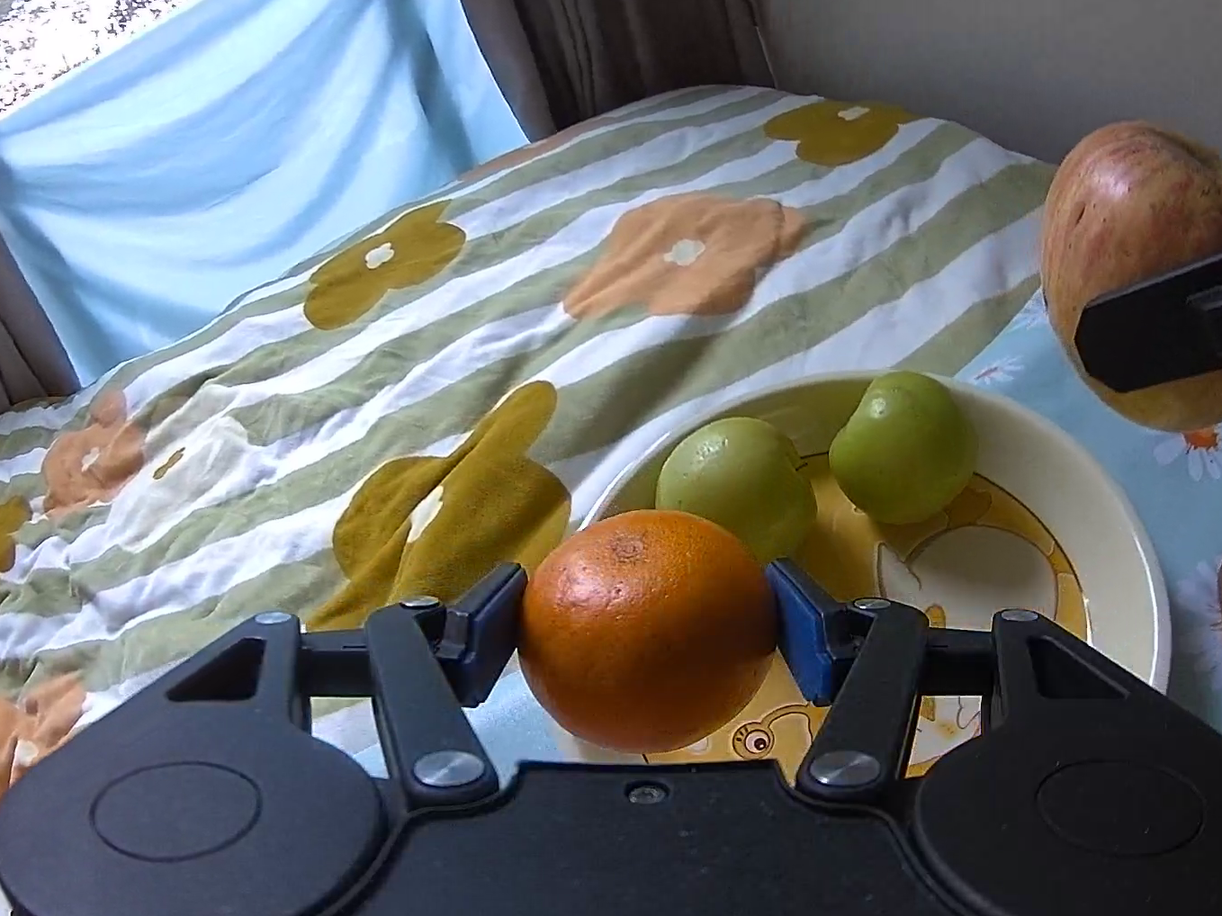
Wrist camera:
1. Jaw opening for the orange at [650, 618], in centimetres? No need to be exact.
5 cm.
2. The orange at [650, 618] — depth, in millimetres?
116 mm.
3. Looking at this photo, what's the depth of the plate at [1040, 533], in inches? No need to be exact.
8 in.
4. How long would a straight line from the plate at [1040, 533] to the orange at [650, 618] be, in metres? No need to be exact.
0.17 m.
